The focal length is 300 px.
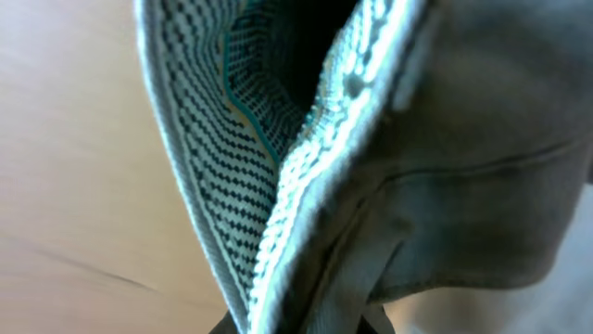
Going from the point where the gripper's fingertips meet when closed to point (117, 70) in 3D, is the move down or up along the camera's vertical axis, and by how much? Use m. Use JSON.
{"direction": "up", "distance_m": 0.112}

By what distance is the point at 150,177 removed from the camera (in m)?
0.272

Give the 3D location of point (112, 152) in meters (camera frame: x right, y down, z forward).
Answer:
(-0.156, -0.011, 0.258)

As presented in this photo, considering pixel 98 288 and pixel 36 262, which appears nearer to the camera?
pixel 36 262

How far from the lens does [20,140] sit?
23.7 cm

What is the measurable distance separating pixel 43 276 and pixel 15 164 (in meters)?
0.112

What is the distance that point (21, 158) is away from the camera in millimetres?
241

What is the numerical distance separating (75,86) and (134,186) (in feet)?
0.304

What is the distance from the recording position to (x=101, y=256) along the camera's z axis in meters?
0.285

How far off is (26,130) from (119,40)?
0.103 metres

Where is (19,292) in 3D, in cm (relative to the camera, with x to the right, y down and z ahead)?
(-25.7, 11.9, 27.9)

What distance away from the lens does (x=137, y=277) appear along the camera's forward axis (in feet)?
0.995

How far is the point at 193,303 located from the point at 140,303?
54 millimetres

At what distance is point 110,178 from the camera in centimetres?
26.4

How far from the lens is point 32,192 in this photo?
0.825 ft

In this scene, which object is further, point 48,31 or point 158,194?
point 158,194

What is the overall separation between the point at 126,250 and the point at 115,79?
160mm

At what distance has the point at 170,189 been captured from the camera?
28.0 cm

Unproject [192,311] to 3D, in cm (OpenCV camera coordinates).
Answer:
(-11.4, 16.3, 33.6)

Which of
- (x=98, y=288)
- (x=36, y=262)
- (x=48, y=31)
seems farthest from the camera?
(x=98, y=288)

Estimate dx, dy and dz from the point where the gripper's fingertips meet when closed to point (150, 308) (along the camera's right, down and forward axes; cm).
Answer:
(-15.4, 11.8, 22.5)

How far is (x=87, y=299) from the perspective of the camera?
0.976ft

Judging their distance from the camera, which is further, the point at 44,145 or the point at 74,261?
the point at 74,261

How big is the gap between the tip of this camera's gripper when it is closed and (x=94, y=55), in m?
0.240

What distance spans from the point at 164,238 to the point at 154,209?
3.4 centimetres

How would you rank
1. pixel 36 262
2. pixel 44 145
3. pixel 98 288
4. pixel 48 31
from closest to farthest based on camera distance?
pixel 48 31 < pixel 44 145 < pixel 36 262 < pixel 98 288
